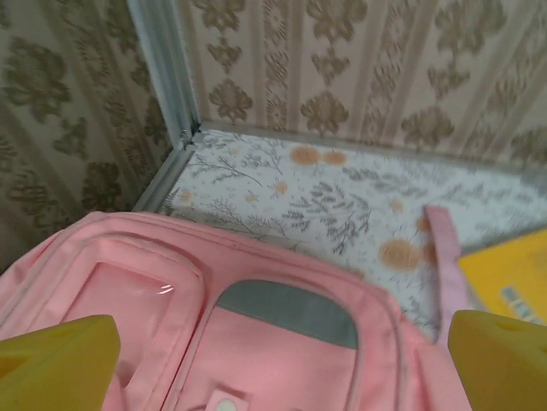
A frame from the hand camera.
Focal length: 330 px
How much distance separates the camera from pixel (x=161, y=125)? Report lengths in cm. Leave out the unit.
49.3
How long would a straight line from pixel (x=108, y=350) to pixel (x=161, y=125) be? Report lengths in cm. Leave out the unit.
45.0
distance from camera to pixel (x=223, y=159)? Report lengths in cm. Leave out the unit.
45.0
